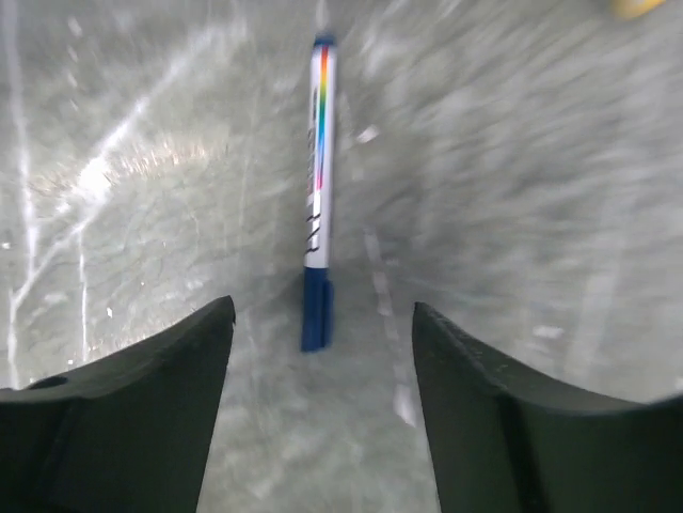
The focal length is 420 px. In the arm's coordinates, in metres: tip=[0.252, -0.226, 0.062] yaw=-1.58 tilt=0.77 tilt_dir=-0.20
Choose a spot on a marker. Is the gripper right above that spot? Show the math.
Marker: pixel (316, 336)
Where the gripper would land: (309, 283)
Error right in the picture ≈ 0.003 m
Error up in the picture ≈ -0.026 m
Picture right, in the arm's axes = (cos(yaw), sin(yaw)) = (cos(-1.58), sin(-1.58)) = (-0.009, -1.000)
Picture up, in the arm's axes = (-sin(yaw), cos(yaw)) = (1.000, -0.009)
Move = error right × picture right + error up × picture up = 0.003 × (-0.009, -1.000) + (-0.026) × (1.000, -0.009) = (-0.026, -0.003) m
Target = tip + move = (0.252, -0.226) + (-0.026, -0.003) = (0.226, -0.229) m
Distance to move = √((-0.026)² + (-0.003)²) = 0.026 m
Lined up (within 0.02 m)? 0.026 ≥ 0.02, so no
